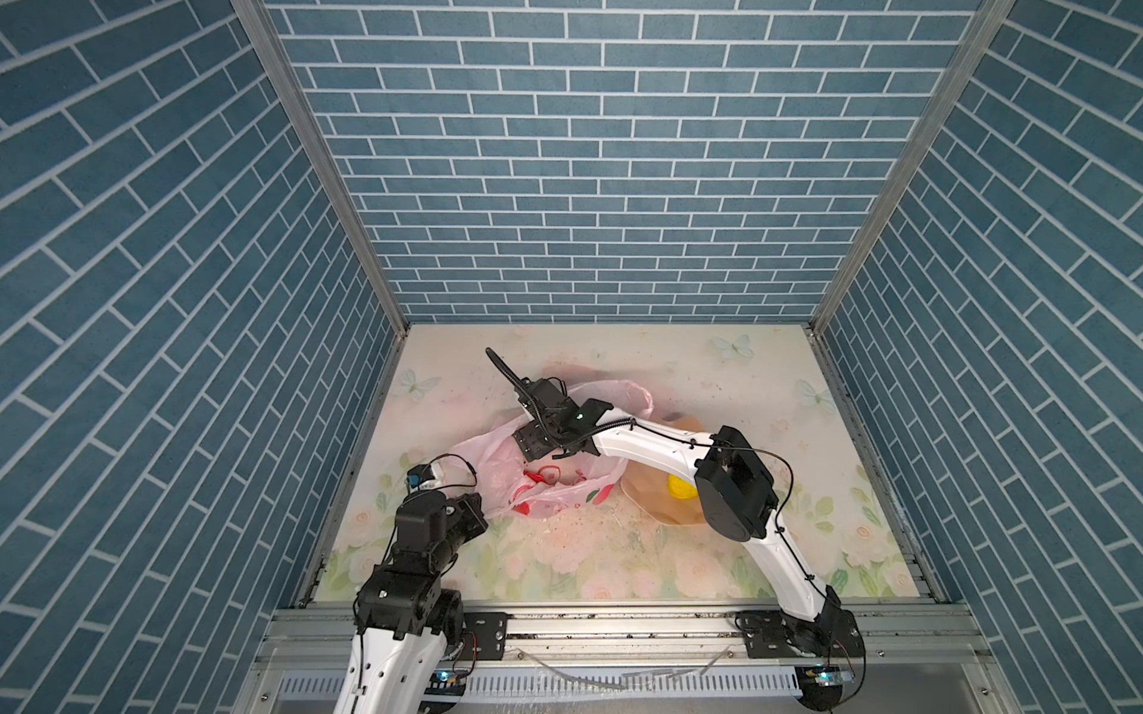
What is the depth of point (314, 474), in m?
0.889
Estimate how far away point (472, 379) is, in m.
1.121
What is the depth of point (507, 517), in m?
0.885
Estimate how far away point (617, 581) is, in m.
0.816
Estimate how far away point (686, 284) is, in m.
1.168
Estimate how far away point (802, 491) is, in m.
0.930
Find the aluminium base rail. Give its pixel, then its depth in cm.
(306, 636), 76.3 cm
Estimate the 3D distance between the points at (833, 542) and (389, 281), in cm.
119.4
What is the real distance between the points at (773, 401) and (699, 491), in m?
0.620
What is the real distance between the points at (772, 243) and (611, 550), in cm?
80.4
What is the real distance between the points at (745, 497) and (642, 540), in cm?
35.7
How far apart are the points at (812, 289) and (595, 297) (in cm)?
59.2
